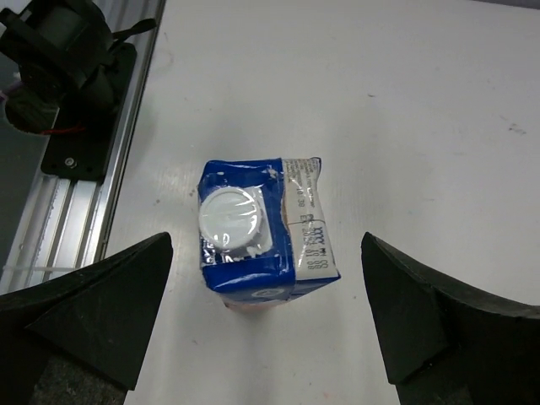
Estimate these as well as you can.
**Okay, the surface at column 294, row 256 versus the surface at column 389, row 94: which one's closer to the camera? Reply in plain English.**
Closer: the surface at column 294, row 256

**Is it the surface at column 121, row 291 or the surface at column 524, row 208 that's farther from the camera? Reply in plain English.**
The farther one is the surface at column 524, row 208.

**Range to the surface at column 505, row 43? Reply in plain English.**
0.527 metres or so.

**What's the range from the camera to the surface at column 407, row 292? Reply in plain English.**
Looks like 0.096 metres.

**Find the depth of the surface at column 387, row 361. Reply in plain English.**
It's roughly 0.114 metres from the lens.

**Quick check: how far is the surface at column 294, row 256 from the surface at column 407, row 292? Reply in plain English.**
Roughly 0.062 metres in a straight line.

